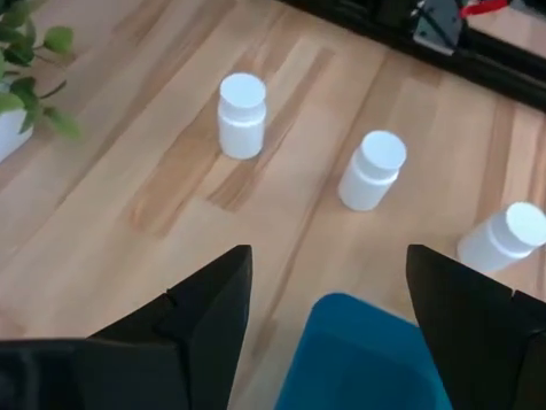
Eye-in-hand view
How much does the bottle @ (242,115) measure along its longest side?
Answer:
~77mm
Before I pick it up, is the bottle @ (242,115) wider than 17mm? Reply YES or NO.
Answer:
YES
distance camera the bottle @ (242,115)
Answer:
~292mm
